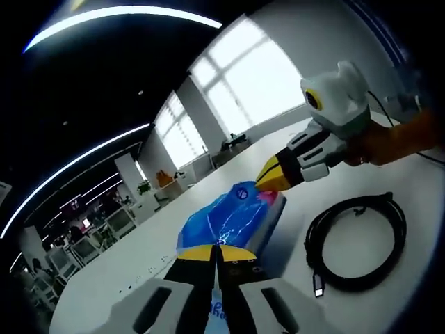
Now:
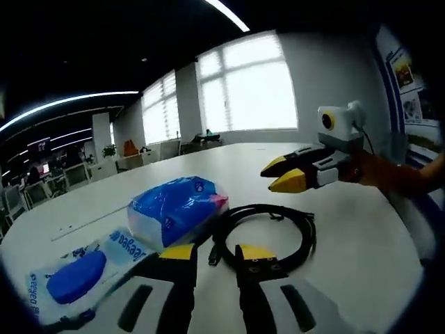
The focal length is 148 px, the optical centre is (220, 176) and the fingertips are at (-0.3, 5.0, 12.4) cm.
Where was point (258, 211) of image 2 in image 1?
[338, 211]
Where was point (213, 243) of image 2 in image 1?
[311, 269]
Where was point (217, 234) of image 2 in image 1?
[309, 257]
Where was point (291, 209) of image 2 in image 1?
[371, 196]
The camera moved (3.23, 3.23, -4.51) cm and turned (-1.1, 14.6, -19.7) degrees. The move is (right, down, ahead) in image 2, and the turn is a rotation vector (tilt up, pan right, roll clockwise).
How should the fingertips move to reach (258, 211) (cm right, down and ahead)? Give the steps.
Match in image 1: (338, 211)
Lens distortion: too large to triangulate
Depth ≈ 22.7 cm
Right of the camera ≈ 6.1 cm
Down from the camera ≈ 5.6 cm
Offset = (right, down, depth) − fingertips = (6.1, 5.6, 22.7) − (-0.3, 5.0, 12.4) = (6.4, 0.6, 10.3) cm
Between the fingers? no
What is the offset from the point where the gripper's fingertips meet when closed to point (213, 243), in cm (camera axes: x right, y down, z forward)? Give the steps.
Match in image 1: (311, 269)
Lens distortion: too large to triangulate
Depth ≈ 17.5 cm
Right of the camera ≈ -0.9 cm
Down from the camera ≈ 8.7 cm
Offset = (right, down, depth) − fingertips = (-0.9, 8.7, 17.5) − (-0.3, 5.0, 12.4) = (-0.6, 3.7, 5.1) cm
Between the fingers? no
